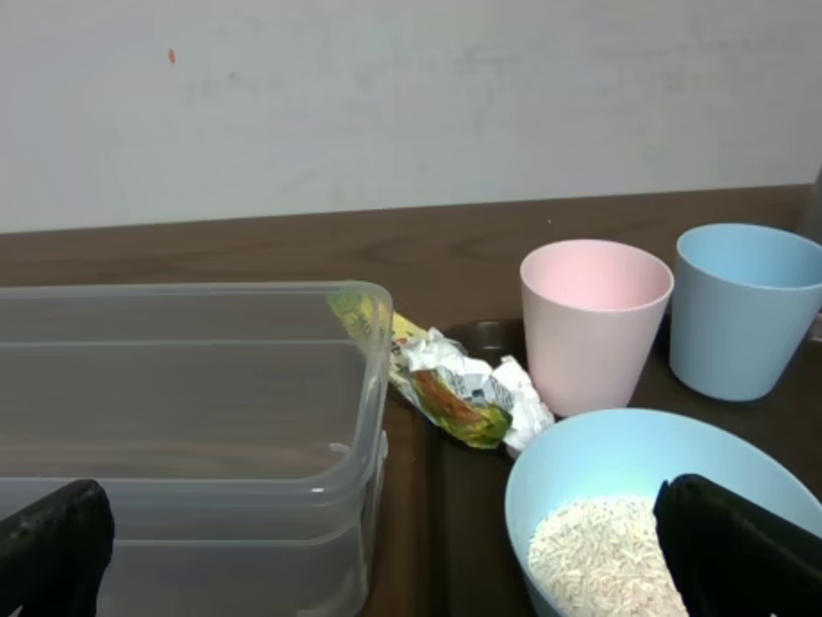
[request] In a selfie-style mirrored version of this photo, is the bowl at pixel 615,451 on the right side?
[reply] no
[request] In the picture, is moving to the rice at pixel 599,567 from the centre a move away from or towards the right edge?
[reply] towards
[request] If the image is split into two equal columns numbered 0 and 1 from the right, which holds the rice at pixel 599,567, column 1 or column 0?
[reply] column 0
